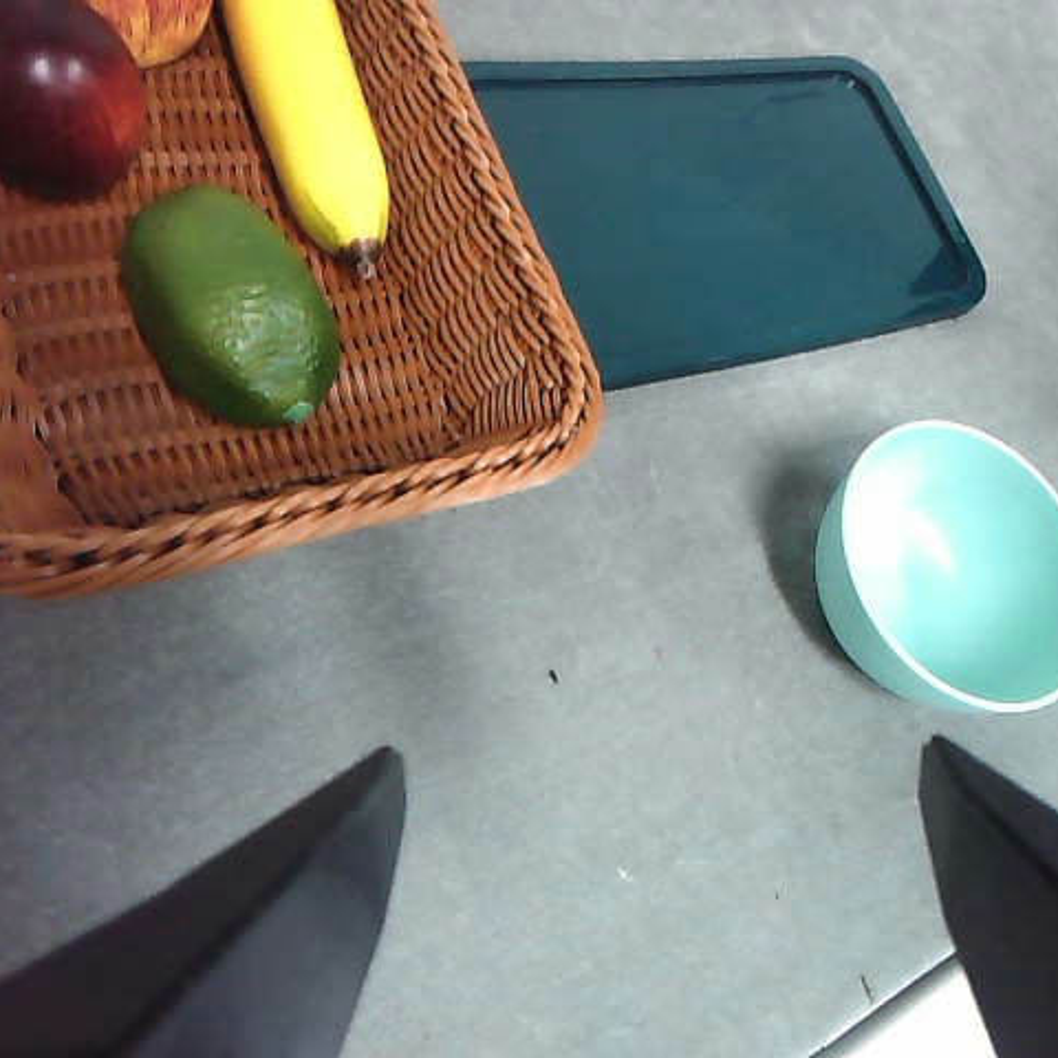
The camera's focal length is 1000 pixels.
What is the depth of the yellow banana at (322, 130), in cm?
34.9
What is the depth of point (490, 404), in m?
0.365
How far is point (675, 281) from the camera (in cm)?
45.8
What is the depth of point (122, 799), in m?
0.295
